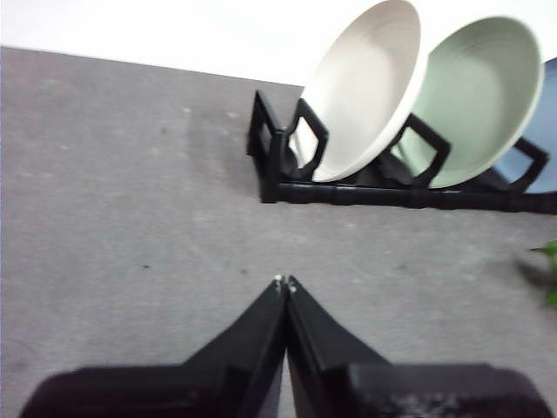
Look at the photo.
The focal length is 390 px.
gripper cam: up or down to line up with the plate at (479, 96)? up
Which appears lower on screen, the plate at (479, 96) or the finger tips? The finger tips.
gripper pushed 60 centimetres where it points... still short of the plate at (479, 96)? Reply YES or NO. NO.
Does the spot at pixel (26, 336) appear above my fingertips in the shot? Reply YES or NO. NO.
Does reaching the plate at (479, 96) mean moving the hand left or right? right
